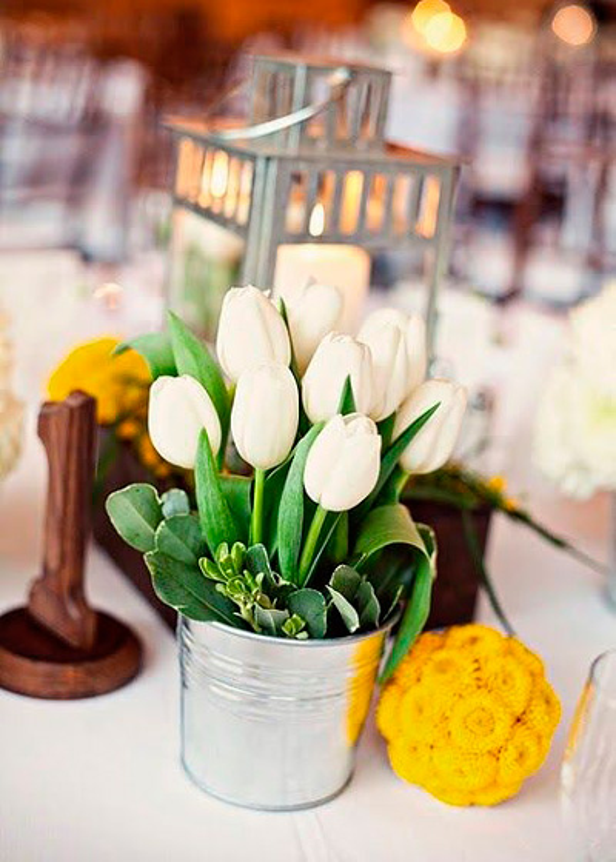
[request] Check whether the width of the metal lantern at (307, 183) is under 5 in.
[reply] No
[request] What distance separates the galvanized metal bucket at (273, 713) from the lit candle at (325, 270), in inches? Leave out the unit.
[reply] 16.8
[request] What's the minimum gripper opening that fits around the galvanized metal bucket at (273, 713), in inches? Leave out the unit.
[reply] 4.1
